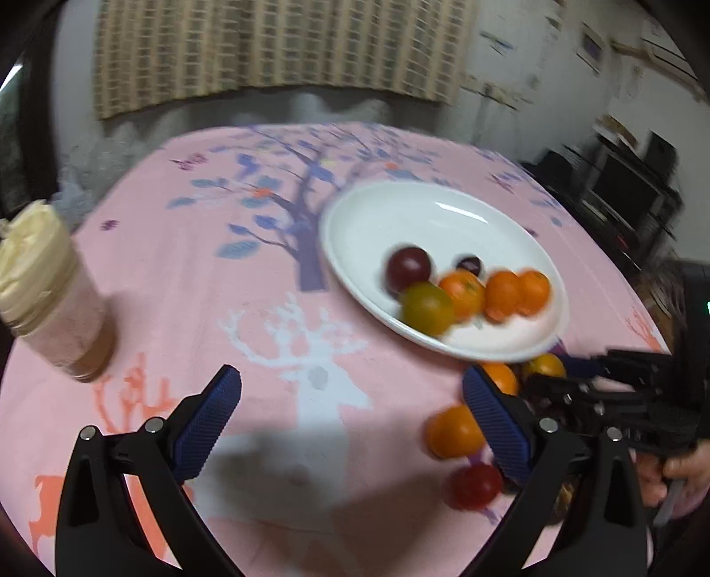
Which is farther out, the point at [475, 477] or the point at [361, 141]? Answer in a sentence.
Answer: Comparing the point at [361, 141] and the point at [475, 477], the more distant object is the point at [361, 141].
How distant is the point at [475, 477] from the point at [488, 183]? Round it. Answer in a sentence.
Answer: The Euclidean distance from the point at [488, 183] to the point at [475, 477] measures 0.53m.
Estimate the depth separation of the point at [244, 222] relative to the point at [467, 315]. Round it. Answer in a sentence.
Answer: The distance from the camera to the point at [244, 222] minus the distance to the point at [467, 315] comes out to 0.08m.
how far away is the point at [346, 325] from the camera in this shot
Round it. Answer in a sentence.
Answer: Measured from the camera, the point at [346, 325] is 0.20m away.
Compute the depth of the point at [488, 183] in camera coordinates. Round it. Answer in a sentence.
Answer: The picture puts the point at [488, 183] at a depth of 0.47m.
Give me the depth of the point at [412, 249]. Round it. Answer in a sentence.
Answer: The z-distance from the camera to the point at [412, 249] is 0.20m.
